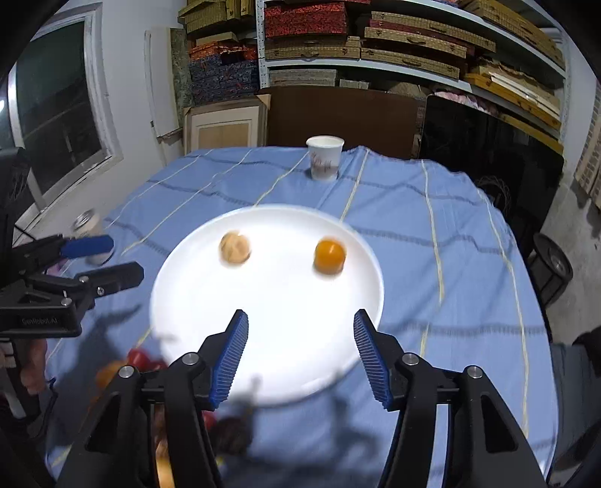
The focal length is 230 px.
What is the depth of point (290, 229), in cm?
32.1
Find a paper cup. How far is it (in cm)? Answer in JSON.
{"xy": [324, 148], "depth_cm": 40.3}
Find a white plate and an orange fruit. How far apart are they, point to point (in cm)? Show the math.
White plate: at (301, 343), depth: about 21.8 cm
Orange fruit: at (330, 253), depth: about 25.9 cm
Gap in the image plane: about 9.5 cm
Depth gap = 25.9 - 21.8 = 4.1 cm
Straight-line distance = sqrt(gap in the image plane^2 + depth gap^2) = sqrt(9.5^2 + 4.1^2) = 10.3 cm
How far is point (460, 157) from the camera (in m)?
0.92
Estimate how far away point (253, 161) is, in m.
0.55
